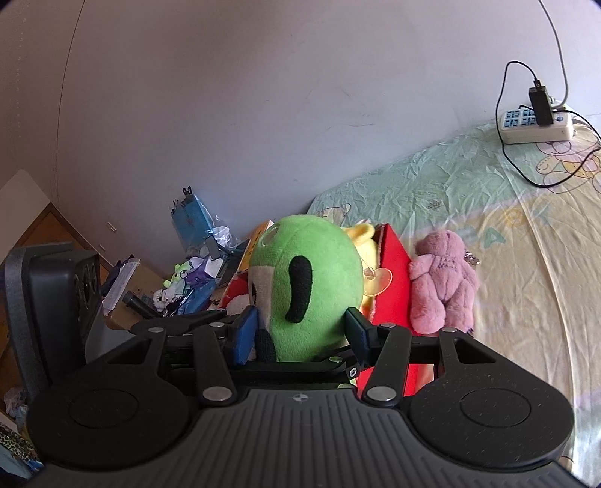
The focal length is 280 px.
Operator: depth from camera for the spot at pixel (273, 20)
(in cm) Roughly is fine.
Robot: 50
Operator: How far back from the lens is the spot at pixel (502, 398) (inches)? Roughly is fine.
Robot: 2
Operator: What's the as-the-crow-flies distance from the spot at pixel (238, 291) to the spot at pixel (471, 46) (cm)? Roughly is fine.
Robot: 69
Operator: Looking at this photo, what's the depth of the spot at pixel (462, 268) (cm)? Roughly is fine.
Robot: 31
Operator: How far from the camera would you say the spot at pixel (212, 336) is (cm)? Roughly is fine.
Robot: 9
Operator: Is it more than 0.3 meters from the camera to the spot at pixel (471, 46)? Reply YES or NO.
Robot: YES.
